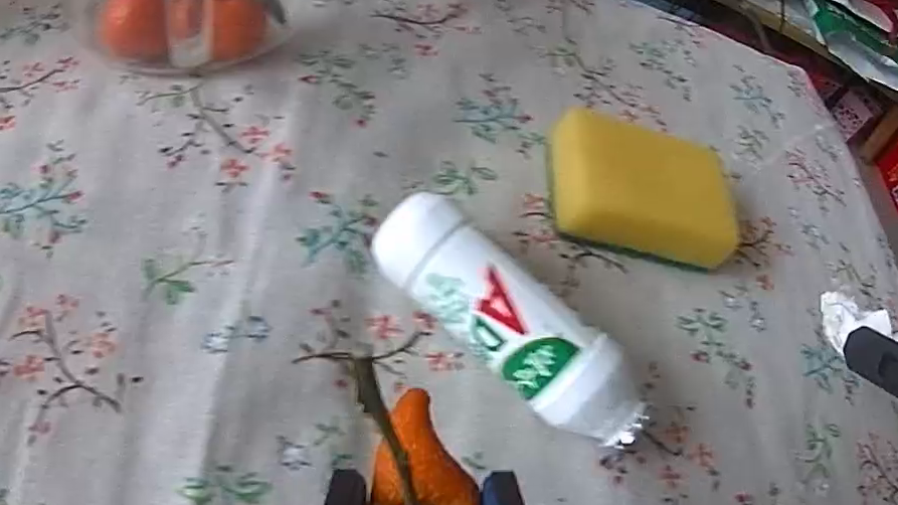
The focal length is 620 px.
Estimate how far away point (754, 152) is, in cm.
33.7
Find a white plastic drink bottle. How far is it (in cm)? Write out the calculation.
Pixel: (570, 369)
Edge pixels: (388, 217), (640, 433)
Apparent size = √((640 - 388)² + (433 - 217)²) = 332 px
Real size ≈ 11.6 cm
Distance from the camera = focal length · real size / apparent size = 620 · 11.6 / 332 = 21.7 cm
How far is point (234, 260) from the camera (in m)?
0.220
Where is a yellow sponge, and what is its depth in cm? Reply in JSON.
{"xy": [632, 187], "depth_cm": 25.0}
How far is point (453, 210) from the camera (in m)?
0.213
